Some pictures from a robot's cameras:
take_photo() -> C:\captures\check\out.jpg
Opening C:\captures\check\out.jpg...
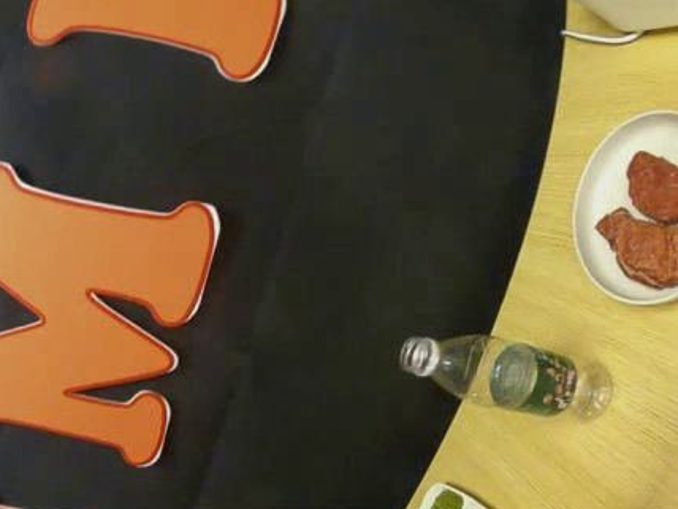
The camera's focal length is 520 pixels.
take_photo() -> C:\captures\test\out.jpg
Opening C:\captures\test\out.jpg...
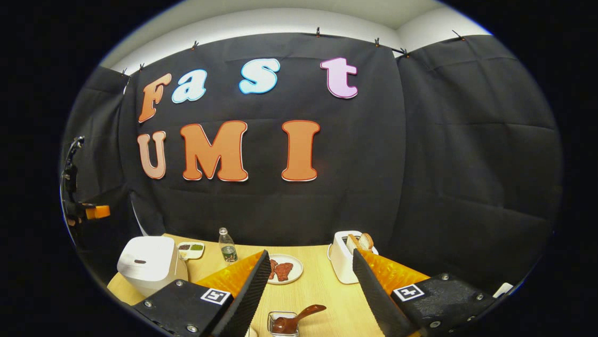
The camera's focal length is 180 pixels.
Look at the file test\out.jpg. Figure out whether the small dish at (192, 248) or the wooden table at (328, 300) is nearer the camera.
The wooden table

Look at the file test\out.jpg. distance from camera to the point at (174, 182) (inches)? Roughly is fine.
Approx. 29 in

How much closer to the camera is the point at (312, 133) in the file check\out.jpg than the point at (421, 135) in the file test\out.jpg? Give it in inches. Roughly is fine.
4 in

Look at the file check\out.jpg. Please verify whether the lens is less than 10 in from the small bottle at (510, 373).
No

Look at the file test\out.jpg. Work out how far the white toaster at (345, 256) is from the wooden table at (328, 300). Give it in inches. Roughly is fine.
Approx. 8 in

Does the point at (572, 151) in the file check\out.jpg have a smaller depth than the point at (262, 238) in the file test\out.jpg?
Yes

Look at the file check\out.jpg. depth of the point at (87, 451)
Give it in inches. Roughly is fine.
Approx. 22 in

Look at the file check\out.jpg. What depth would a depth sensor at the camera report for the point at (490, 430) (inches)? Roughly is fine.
Approx. 24 in

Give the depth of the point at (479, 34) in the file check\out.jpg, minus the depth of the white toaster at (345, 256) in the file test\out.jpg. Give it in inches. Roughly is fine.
6 in

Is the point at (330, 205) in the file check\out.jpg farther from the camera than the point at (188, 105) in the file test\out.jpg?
No

